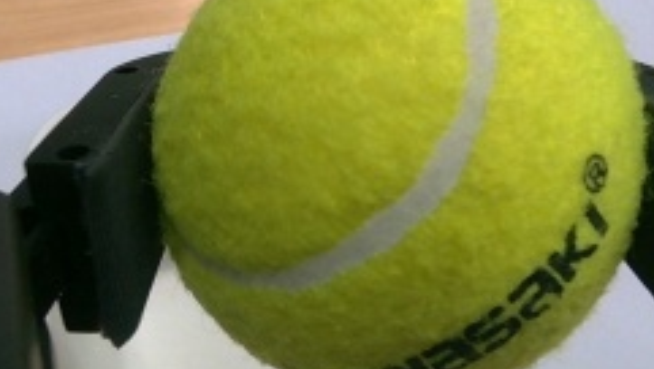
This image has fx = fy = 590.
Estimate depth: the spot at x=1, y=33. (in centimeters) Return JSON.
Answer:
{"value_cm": 32.7}
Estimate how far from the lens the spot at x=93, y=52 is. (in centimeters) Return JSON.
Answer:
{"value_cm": 30.1}
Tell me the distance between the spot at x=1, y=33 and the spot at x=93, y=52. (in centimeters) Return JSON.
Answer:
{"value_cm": 7.0}
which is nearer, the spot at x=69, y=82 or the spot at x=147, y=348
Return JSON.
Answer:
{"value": "spot at x=147, y=348"}
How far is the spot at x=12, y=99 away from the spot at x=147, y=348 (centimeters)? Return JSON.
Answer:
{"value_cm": 14.5}
